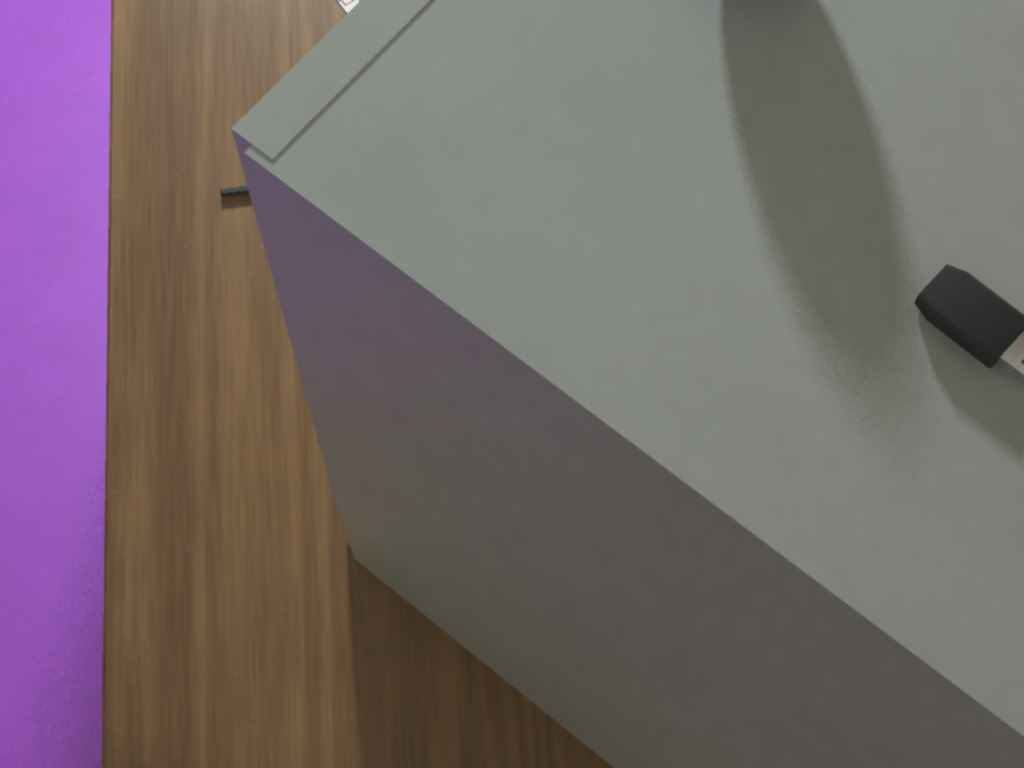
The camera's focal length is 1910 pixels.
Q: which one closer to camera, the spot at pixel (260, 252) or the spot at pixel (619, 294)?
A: It looks like the spot at pixel (619, 294) is nearer.
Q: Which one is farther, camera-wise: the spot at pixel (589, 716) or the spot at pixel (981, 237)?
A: The spot at pixel (589, 716), I'd say.
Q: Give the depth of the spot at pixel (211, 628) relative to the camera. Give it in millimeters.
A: Approximately 929 millimeters.
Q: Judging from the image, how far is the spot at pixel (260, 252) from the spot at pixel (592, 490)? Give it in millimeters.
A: Just about 453 millimeters.
